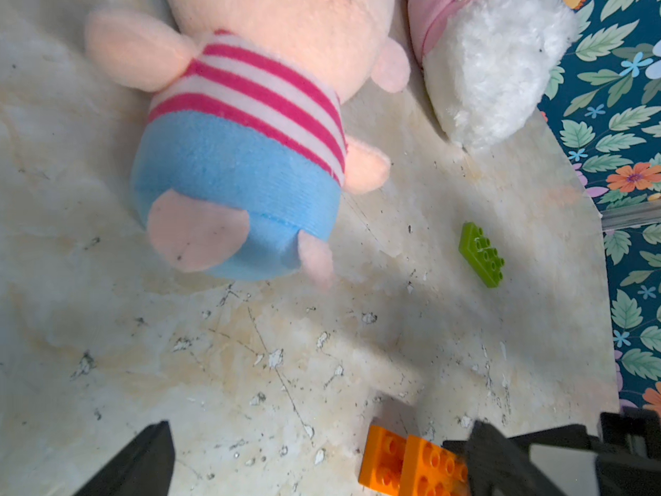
[request] how much sideways and how much vertical for the gripper to target the orange brick at (386, 446)
[reply] Right 3.8 cm, down 11.4 cm
[request] I'd like the distance from the camera to the orange brick at (386, 446).
[reply] Approx. 21.6 cm
